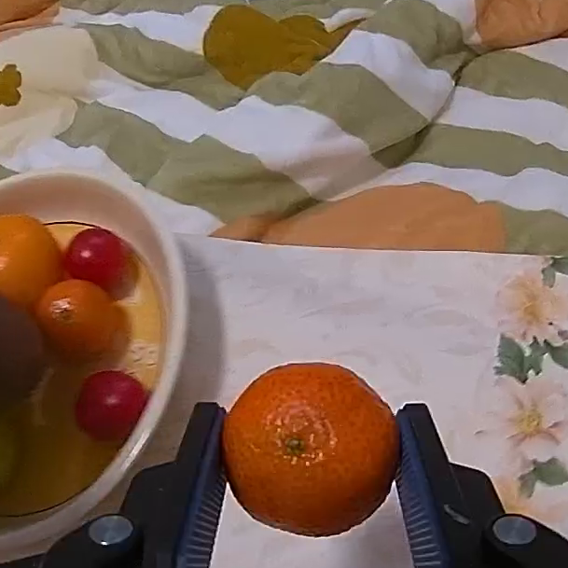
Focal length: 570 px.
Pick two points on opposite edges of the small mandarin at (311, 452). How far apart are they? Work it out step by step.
Physical size ≈ 3.5 cm
Endpoints: (304, 362), (319, 537)
Apparent size = √((319 - 304)² + (537 - 362)²) = 176 px
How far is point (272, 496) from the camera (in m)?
0.100
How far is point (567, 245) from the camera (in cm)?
41.2
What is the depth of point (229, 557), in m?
0.211
